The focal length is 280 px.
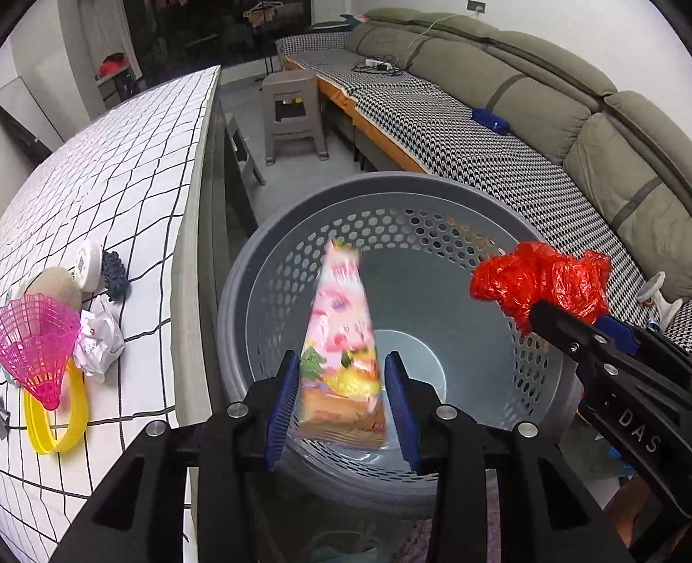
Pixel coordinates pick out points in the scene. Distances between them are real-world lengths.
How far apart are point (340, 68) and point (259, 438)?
1.985 metres

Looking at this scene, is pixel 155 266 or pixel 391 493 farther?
pixel 155 266

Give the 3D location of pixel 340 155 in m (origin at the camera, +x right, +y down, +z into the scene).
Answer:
(-0.032, -0.738, 1.525)

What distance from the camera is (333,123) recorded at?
1.500m

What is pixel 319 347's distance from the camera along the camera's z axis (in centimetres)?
11.4

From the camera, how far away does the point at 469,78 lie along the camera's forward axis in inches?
39.42

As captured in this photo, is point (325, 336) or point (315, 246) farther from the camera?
point (315, 246)

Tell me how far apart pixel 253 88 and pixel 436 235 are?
329.7cm

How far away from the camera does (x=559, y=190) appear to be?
27.80 inches

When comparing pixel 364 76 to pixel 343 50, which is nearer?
pixel 364 76

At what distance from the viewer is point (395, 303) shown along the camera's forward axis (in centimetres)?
36.1

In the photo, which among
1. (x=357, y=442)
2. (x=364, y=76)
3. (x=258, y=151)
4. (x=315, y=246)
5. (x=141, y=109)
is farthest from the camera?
(x=258, y=151)

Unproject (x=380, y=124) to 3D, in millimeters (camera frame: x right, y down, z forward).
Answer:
(132, -596, 939)

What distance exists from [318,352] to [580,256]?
757 mm

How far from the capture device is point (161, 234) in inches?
6.57

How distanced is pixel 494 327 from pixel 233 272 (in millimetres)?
256

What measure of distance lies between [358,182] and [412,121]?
0.814m

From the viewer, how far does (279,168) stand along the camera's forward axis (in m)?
1.473

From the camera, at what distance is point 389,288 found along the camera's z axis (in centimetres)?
34.5

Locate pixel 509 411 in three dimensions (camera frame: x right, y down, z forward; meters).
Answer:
(0.141, 0.111, 0.191)

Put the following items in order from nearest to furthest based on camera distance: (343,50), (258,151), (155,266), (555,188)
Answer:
(155,266), (555,188), (258,151), (343,50)

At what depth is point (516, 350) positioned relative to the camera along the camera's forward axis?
0.227 metres

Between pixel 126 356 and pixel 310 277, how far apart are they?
186 millimetres
